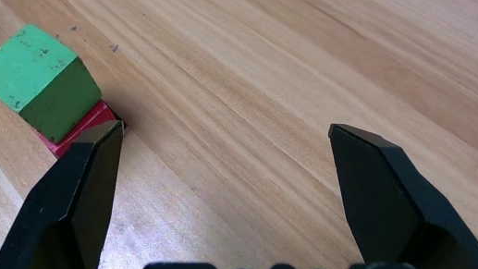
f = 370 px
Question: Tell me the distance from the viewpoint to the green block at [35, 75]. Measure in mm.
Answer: 173 mm

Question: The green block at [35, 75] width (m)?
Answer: 0.053 m

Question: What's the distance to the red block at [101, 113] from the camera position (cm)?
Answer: 20.8 cm

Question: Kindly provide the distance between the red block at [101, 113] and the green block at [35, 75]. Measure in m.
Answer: 0.045 m

